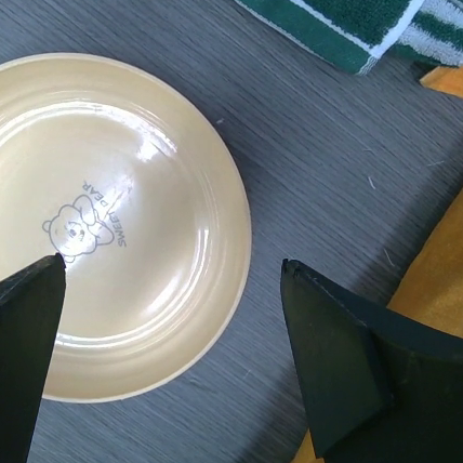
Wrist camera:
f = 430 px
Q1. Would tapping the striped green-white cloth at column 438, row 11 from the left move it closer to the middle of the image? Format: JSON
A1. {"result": "no"}

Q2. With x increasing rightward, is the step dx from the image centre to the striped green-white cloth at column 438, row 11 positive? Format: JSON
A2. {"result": "yes"}

